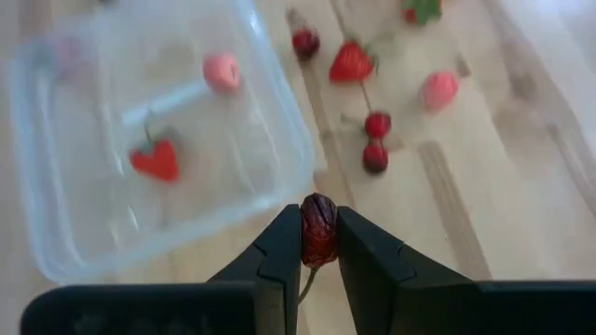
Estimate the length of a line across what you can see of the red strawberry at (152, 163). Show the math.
Actual size ≈ 3.1 cm
Endpoints: (134, 167), (176, 159)
Size in pixels = sqrt((176 - 134)^2 + (167 - 159)^2) = 43 px
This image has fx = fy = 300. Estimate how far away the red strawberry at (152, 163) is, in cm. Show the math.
Depth = focal length * actual size / size in pixels = 300 * 3.1 / 43 = 21.6 cm
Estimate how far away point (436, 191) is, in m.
0.226
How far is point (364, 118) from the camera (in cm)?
24.3
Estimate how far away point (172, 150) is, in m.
0.237
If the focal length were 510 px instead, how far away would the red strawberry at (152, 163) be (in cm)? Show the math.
Depth = focal length * actual size / size in pixels = 510 * 3.1 / 43 = 36.8 cm
